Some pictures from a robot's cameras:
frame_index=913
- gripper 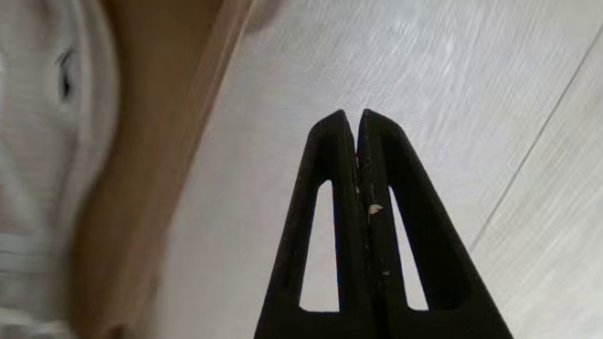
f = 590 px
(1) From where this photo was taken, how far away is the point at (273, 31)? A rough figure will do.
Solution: 10 inches
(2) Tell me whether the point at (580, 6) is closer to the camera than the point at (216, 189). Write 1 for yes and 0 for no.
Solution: 1
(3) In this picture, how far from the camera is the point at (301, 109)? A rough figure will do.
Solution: 10 inches
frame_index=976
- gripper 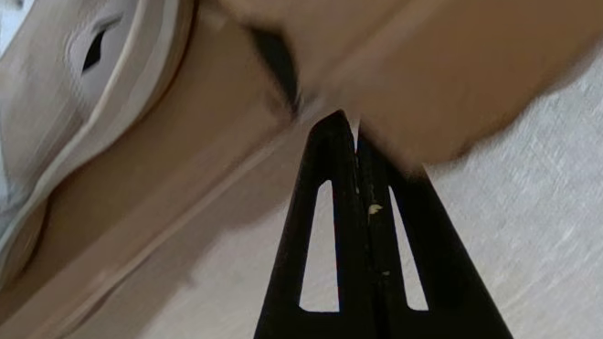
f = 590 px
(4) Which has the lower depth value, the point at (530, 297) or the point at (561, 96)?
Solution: The point at (561, 96)
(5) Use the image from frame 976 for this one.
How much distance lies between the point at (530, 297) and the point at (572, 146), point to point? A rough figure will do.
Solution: 3 inches
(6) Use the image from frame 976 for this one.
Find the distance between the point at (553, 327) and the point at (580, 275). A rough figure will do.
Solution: 1 inch
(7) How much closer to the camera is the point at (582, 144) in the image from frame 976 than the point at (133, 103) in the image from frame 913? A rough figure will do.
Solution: 2 inches
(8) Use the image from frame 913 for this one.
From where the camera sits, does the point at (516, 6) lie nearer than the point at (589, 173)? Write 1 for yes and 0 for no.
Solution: 1
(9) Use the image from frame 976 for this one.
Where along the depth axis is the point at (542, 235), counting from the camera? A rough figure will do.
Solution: 9 inches
